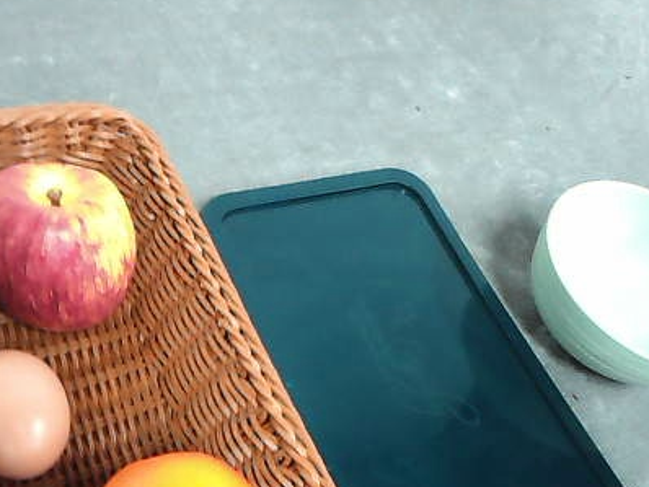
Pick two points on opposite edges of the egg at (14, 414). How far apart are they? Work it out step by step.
Physical size ~ 5.5 cm
Opposite edges: (14, 350), (14, 479)
Apparent size = 479 - 350 = 129 px
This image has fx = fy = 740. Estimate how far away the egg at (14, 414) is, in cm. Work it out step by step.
Distance = focal length * physical size / apparent size = 740 * 5.5 / 129 = 31.6 cm
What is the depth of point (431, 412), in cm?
40.9
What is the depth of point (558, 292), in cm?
42.7
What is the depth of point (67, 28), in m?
0.501
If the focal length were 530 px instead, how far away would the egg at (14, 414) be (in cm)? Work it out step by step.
Distance = focal length * physical size / apparent size = 530 * 5.5 / 129 = 22.6 cm
